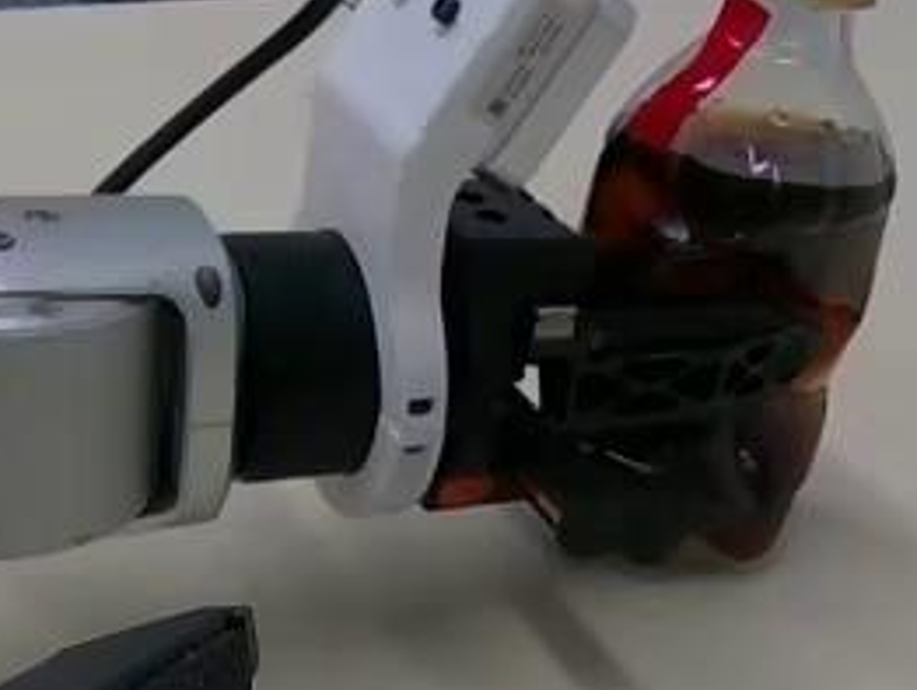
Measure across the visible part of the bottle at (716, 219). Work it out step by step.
True span ≈ 6.4 cm
Endpoints: (594, 192), (878, 255)
Span in the image = √((878 - 594)² + (255 - 192)²) = 291 px
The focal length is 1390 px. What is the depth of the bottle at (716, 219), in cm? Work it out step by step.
Depth = focal length · true span / span in the image = 1390 · 6.4 / 291 = 30.6 cm
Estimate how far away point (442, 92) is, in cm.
23.3
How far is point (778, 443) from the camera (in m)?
0.324
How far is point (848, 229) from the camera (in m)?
0.291
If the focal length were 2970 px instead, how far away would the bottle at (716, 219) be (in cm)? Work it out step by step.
Depth = focal length · true span / span in the image = 2970 · 6.4 / 291 = 65.3 cm
